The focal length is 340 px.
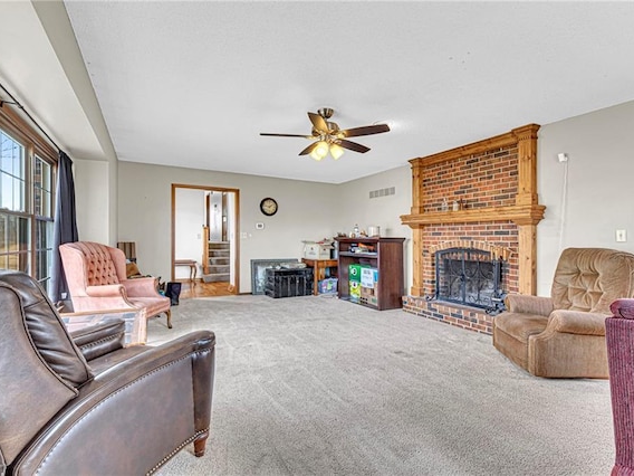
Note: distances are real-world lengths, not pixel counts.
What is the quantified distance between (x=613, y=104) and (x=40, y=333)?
429 cm

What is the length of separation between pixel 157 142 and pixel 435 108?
3404 mm

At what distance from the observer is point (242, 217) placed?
253 inches

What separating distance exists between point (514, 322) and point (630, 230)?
4.37ft

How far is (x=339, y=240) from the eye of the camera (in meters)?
6.16

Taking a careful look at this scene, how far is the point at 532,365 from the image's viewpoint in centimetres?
256

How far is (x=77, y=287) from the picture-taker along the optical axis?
3254mm

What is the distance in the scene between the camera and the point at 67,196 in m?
3.62

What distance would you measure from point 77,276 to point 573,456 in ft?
13.0

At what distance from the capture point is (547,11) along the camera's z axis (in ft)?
5.91

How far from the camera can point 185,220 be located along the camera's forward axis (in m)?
8.93

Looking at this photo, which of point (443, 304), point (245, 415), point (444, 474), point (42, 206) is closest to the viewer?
point (444, 474)

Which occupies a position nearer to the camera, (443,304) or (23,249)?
(23,249)

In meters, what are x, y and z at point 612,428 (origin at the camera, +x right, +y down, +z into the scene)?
(1.67, 1.07, 1.86)

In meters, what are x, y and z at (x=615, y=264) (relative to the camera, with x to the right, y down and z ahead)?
(2.41, 0.21, 2.66)

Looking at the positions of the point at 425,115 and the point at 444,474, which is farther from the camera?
the point at 425,115

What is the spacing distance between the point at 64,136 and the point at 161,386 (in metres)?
3.10

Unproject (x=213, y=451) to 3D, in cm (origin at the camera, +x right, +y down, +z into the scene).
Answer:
(-51, 107, 169)

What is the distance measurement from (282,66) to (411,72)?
0.94 meters

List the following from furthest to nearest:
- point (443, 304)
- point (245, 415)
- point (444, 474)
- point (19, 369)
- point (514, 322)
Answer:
point (443, 304)
point (514, 322)
point (245, 415)
point (444, 474)
point (19, 369)

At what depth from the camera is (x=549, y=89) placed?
2736 mm

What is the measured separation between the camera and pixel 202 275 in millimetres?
8602

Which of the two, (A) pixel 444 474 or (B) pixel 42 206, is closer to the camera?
(A) pixel 444 474
